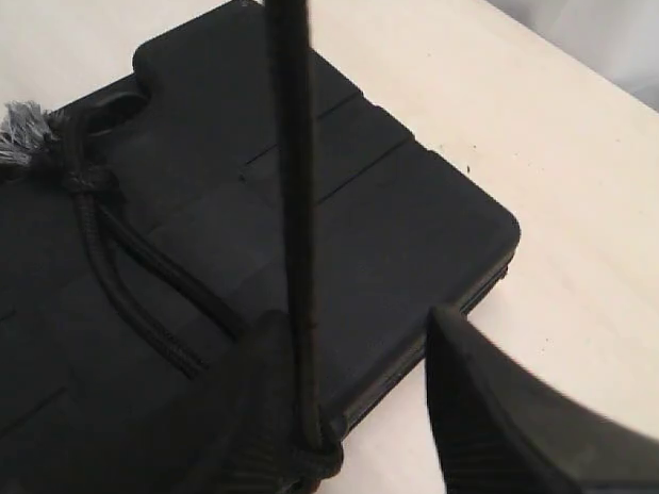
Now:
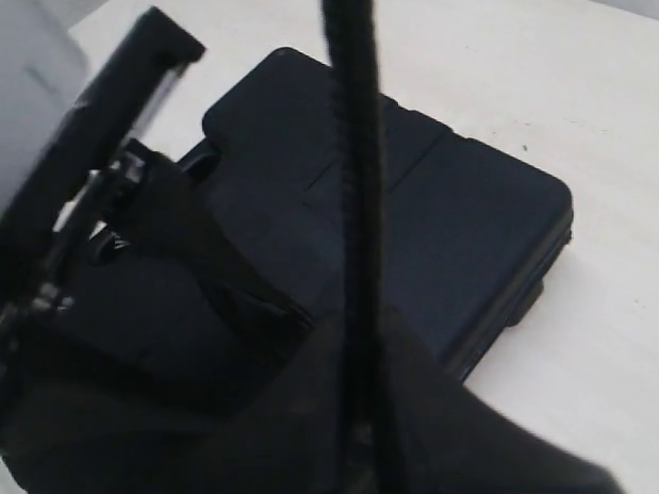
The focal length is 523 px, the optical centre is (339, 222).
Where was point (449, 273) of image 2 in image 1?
[389, 289]
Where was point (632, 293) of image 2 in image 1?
[545, 337]
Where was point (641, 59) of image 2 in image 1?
[587, 111]
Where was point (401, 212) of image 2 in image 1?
[349, 212]
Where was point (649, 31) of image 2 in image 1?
[599, 87]
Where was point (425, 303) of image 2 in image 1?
[358, 318]
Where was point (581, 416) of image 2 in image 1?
hidden
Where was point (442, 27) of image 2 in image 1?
[408, 27]
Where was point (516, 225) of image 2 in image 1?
[465, 252]
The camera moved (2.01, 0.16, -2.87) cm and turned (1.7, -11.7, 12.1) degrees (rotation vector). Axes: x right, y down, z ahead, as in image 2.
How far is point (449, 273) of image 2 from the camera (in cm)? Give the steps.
In image 1: (389, 289)
Lens distortion: small
Corrected for the turn = (389, 289) rotated by (-1.7, 11.7, -12.1) degrees = (516, 284)
Parallax in x = 516 − 449 = 67 px
Pixels from centre = 516 − 339 = 177 px
Depth = (focal length × move right − pixels from centre × move ahead) / parallax = (523 × 2.01 − 177 × (-2.87)) / 67 = (1051.23 − (-507.99)) / 67 = 1559.22 / 67 = 23.3 cm
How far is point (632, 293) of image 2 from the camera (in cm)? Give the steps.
In image 1: (545, 337)
Lens distortion: small
Corrected for the turn = (545, 337) rotated by (-1.7, 11.7, -12.1) degrees = (707, 304)
Parallax in x = 707 − 632 = 75 px
Pixels from centre = 707 − 339 = 368 px
Depth = (focal length × move right − pixels from centre × move ahead) / parallax = (523 × 2.01 − 368 × (-2.87)) / 75 = (1051.23 − (-1056.16)) / 75 = 2107.39 / 75 = 28.1 cm
